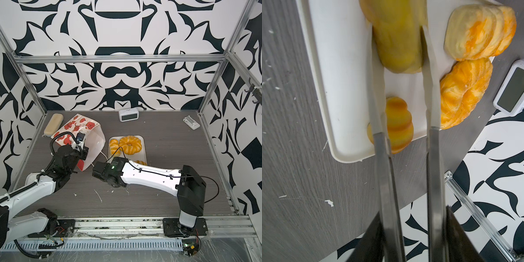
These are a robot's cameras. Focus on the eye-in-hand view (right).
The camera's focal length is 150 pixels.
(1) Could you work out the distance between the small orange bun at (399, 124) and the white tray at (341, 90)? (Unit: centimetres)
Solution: Just about 7.8 cm.
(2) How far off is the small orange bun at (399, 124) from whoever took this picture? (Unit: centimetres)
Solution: Maybe 20.0 cm.
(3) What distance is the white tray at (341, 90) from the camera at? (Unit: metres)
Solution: About 0.178 m from the camera.
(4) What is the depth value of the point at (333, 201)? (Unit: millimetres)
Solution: I'd say 310 mm.
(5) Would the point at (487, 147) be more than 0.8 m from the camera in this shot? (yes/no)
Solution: No.
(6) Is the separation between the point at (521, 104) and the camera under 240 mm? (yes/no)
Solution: No.
